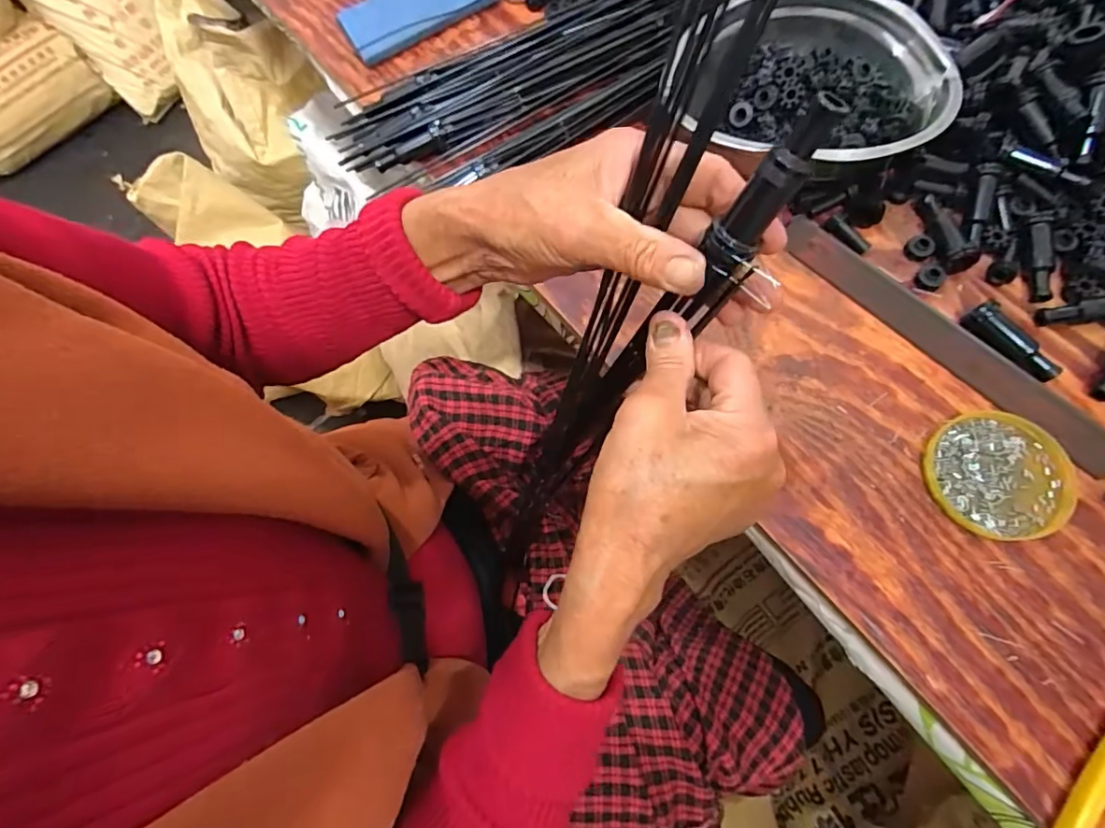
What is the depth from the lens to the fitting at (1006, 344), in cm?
37.2
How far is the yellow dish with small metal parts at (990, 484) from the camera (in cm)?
35.2
